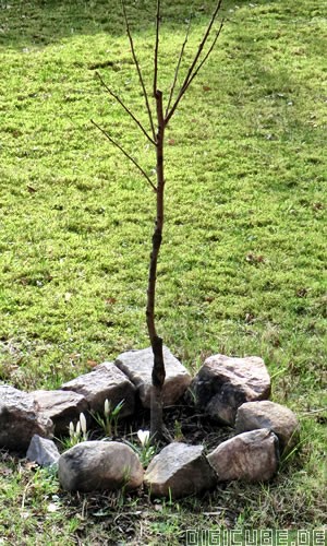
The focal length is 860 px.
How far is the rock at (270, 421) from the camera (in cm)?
357.0
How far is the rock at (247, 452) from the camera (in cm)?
340.2
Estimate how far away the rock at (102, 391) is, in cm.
385.9
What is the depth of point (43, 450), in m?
3.475
